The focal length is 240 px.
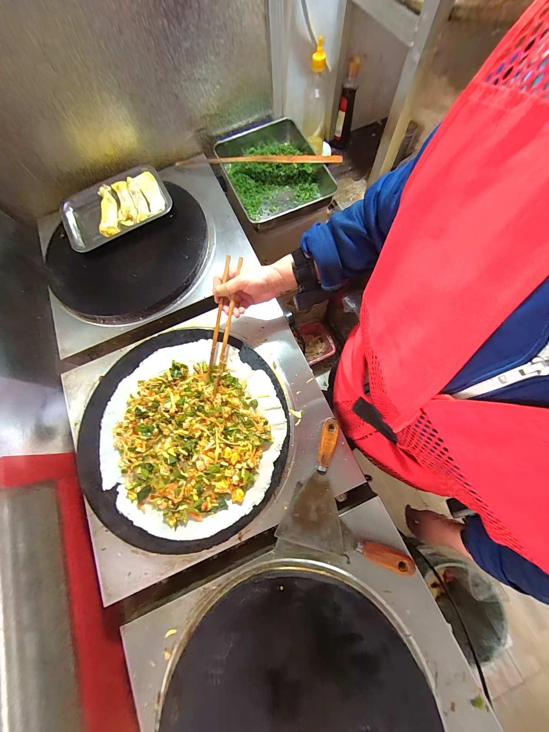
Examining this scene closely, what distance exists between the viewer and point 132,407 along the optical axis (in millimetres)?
459

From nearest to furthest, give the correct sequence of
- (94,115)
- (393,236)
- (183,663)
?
(393,236), (183,663), (94,115)

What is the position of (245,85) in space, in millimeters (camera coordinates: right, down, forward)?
(-71, -679, 589)

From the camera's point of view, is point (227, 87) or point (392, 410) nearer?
point (392, 410)

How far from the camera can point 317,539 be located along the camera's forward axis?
40.8 cm

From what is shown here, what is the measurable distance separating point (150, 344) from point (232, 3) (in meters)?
0.67

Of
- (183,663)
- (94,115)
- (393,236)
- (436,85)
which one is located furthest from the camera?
(436,85)

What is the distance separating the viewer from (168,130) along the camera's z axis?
602 mm

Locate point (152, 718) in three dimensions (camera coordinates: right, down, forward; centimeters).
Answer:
(-18.7, 53.9, 37.3)

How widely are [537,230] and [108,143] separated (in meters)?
0.84

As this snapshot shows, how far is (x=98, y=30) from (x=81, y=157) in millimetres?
236

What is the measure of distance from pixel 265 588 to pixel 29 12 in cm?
102.7

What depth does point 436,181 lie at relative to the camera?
0.20m

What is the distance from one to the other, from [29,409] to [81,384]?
0.20m

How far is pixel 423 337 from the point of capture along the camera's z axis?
206mm

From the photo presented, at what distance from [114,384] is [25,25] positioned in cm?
63.4

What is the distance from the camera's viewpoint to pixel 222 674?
35.6 centimetres

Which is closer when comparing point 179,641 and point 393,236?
point 393,236

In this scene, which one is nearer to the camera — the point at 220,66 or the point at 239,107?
the point at 220,66

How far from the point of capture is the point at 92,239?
59.0 centimetres

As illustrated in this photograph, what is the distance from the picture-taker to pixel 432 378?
201 millimetres

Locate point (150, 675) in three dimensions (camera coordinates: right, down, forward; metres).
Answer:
(-0.196, 0.490, 0.385)

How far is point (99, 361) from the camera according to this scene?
52.4 centimetres
